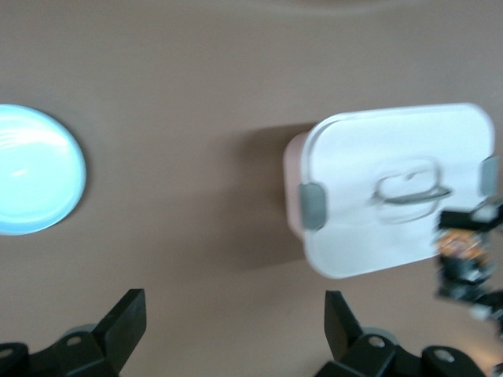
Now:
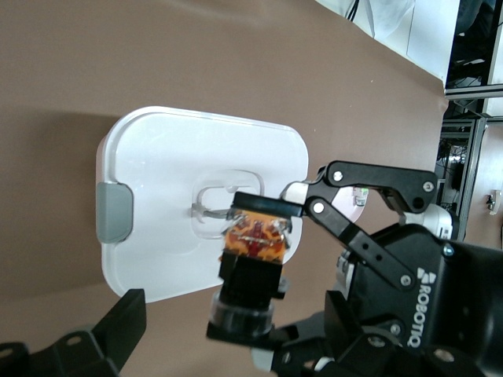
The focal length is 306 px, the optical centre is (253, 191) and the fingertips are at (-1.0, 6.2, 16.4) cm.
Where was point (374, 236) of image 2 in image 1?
out of view
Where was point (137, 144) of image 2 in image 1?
[327, 148]
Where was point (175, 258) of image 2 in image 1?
[364, 241]
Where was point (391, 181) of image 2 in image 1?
out of view
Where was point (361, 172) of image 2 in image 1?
out of view
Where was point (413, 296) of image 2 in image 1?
out of view
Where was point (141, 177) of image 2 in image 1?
[332, 176]
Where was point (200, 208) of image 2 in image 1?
[380, 196]
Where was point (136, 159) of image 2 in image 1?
[327, 161]
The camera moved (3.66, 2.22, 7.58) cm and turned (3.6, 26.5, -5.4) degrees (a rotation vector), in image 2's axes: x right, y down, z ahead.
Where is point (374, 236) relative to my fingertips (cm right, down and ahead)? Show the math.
Match in image 1: out of view, so can't triangulate
Depth by eye ≈ 18.4 cm
Right of the camera = (x - centre x) · depth / focal length = (374 - 253) · 18.4 / 306 = 7.3 cm
Down from the camera = (y - centre y) · depth / focal length = (236 - 191) · 18.4 / 306 = 2.7 cm
Offset = (right, down, depth) - fingertips = (7.3, 2.7, 18.4) - (-1.0, 6.2, 16.4) = (8.3, -3.5, 2.0) cm
Between the fingers? no
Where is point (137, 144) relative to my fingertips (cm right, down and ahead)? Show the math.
Match in image 1: (327, 148)
Lens distortion: small
With the camera's turn undone = (327, 148) rotated by (-3.6, -26.5, 5.4) degrees = (186, 168)
Shift in x = 186 - 137 = 49 px
Pixels from centre = 186 - 253 = -67 px
Depth = (focal length · move right - pixels from centre · move ahead) / shift = (306 · 3.66 - (-67) · 7.58) / 49 = (1119.96 - (-507.86)) / 49 = 1627.82 / 49 = 33.2 cm
Right of the camera = (x - centre x) · depth / focal length = (137 - 253) · 33.2 / 306 = -12.6 cm
Down from the camera = (y - centre y) · depth / focal length = (144 - 191) · 33.2 / 306 = -5.1 cm
Offset = (right, down, depth) - fingertips = (-12.6, -5.1, 33.2) - (-1.0, 6.2, 16.4) = (-11.6, -11.3, 16.8) cm
Between the fingers? no
